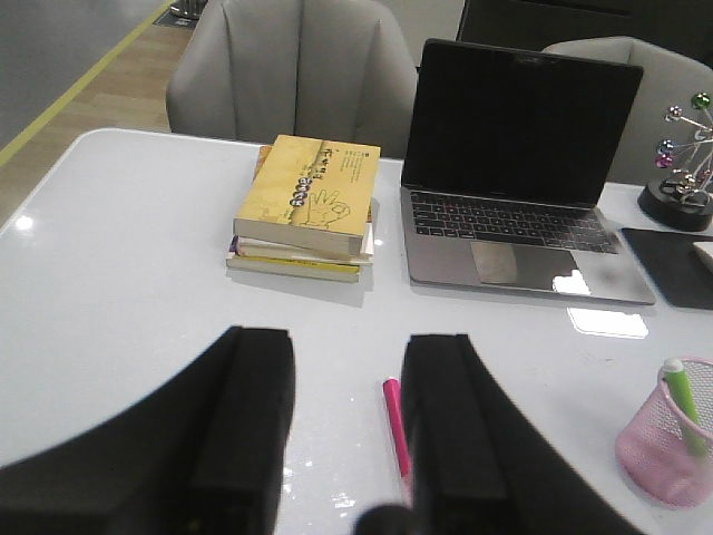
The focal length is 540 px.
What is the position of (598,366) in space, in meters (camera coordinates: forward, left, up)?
(0.583, -0.256, -0.131)

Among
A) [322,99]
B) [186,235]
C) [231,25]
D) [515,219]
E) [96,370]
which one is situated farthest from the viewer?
[322,99]

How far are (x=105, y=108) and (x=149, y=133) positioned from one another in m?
1.908

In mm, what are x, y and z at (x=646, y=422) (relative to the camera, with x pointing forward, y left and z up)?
(460, -242, -151)

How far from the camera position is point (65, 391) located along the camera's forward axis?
0.477 metres

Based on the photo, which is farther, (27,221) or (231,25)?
(231,25)

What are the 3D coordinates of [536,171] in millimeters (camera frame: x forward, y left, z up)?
(796, -260, 104)

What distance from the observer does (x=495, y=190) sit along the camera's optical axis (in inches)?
31.86

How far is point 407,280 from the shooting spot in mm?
650

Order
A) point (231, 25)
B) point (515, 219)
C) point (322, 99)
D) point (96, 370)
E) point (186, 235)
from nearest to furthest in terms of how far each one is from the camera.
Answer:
point (96, 370)
point (186, 235)
point (515, 219)
point (231, 25)
point (322, 99)

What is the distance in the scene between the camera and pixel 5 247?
605 millimetres

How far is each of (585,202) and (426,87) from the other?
0.992 ft

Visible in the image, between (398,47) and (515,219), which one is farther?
(398,47)

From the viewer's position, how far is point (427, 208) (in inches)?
29.96

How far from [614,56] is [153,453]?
45.34 inches

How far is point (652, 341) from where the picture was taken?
625 millimetres

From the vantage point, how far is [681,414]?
419 mm

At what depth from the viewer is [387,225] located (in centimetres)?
73.3

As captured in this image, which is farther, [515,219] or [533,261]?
[515,219]

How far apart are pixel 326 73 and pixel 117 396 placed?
76.9 centimetres

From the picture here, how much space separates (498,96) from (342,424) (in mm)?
486

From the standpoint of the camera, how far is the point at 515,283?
2.157ft

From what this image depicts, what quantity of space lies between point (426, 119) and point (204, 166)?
1.055ft
